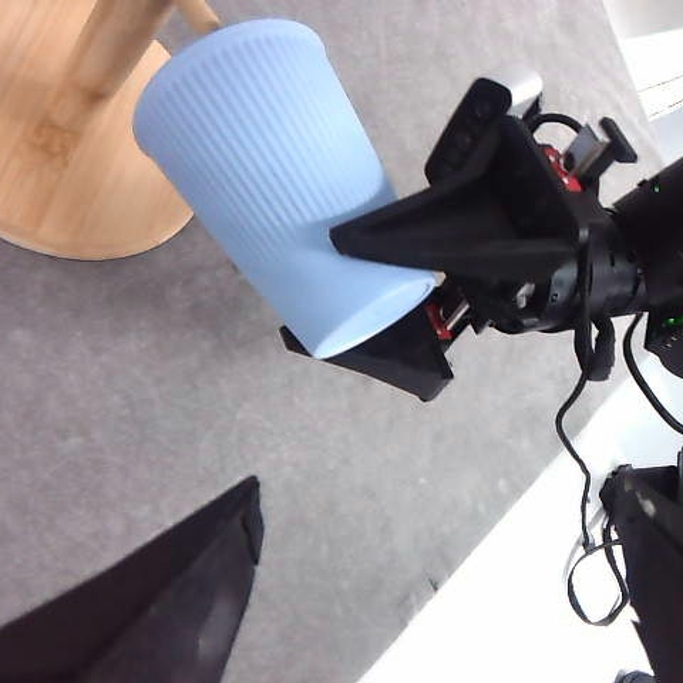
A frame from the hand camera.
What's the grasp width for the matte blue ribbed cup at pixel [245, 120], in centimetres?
Looks like 6.2 centimetres.
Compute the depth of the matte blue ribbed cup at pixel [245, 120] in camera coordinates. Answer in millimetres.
About 194 millimetres.
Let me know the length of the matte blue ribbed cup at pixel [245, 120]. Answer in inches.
It measures roughly 4.3 inches.
